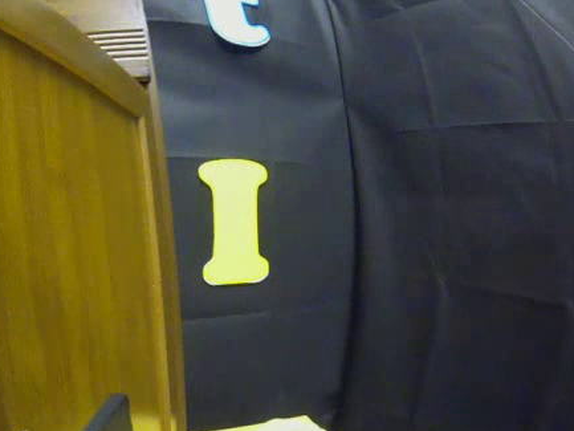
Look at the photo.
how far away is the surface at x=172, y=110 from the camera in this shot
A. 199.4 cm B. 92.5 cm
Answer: B
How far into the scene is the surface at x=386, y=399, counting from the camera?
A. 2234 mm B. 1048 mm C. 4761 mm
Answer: B
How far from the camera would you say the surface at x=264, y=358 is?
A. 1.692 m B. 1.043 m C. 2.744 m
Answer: B
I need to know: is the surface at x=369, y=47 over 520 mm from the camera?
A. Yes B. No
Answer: A
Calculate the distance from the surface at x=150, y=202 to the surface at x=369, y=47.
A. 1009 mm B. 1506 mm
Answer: A
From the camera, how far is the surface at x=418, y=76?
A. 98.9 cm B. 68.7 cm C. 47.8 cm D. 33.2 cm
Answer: A
